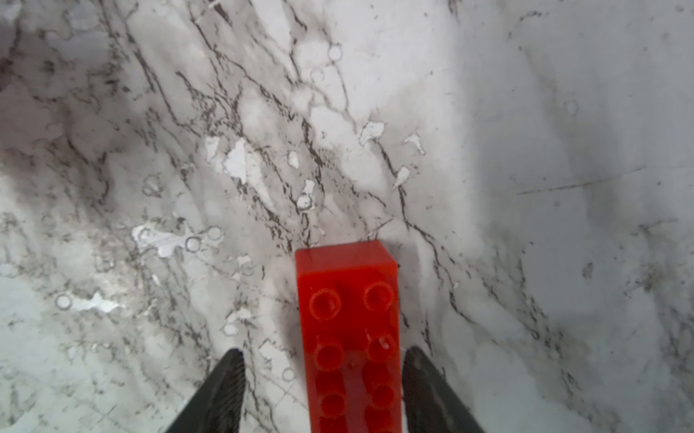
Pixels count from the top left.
For this photo, is pixel [454, 296] or pixel [429, 75] closer to the camera? Pixel [429, 75].
between pixel [211, 32] and pixel [550, 47] which is further from camera Pixel [550, 47].
Let me know the depth of pixel [208, 74]. Around 3.7 in.
distance camera pixel [226, 27] Around 3.6 in.
What's the range from the camera to pixel [182, 4]? Around 3.5 in.
